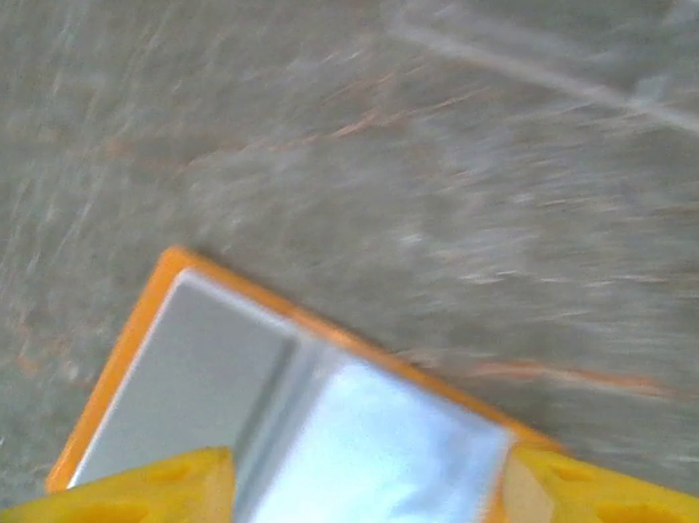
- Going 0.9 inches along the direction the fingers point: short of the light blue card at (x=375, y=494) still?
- Yes
